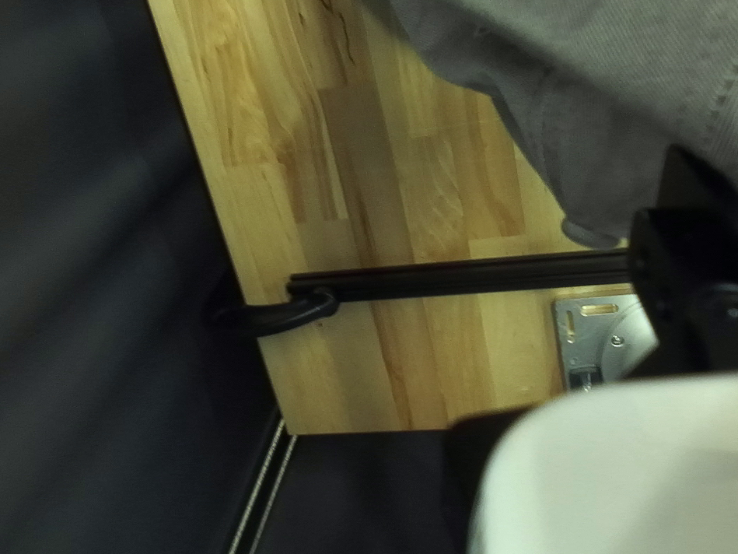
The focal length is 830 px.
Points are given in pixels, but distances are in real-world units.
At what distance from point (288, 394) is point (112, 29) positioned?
352 mm

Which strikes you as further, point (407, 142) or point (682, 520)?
point (407, 142)

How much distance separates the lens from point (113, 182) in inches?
26.87

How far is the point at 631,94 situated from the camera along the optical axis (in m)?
0.131

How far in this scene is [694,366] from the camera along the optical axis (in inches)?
4.11

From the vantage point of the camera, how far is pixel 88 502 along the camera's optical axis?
2.196 ft

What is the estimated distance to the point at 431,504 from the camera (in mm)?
994

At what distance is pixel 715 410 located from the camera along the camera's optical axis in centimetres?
7.5

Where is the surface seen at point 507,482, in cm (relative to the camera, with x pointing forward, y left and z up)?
(7.2, -1.2, -1.8)

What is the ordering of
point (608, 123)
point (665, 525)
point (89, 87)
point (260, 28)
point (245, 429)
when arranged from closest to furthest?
point (665, 525)
point (608, 123)
point (260, 28)
point (89, 87)
point (245, 429)

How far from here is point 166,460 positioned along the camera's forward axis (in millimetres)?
798

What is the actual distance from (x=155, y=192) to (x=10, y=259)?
0.200 metres

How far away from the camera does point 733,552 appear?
0.209ft

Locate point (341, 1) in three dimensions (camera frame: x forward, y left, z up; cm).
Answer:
(56.1, 1.9, 19.2)

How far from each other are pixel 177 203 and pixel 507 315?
0.338 m

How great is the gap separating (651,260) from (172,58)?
53.5cm

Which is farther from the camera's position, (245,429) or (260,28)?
(245,429)

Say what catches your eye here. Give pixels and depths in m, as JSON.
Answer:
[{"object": "grey hat", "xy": [628, 38], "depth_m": 0.129}]
